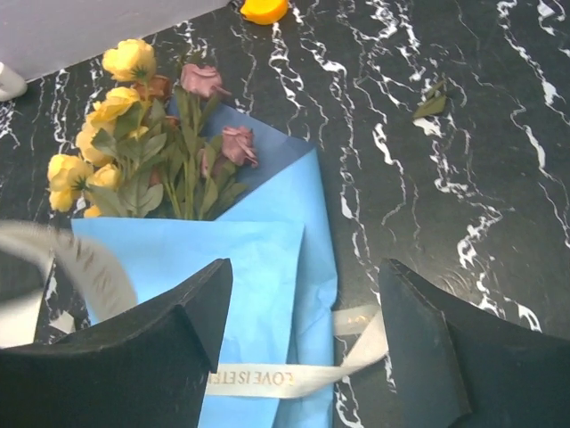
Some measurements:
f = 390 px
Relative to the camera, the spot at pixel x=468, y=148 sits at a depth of 15.2 inches.
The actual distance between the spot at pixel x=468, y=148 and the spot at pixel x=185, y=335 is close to 14.7 inches.
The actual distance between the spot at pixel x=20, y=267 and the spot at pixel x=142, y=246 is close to 10.6 inches.
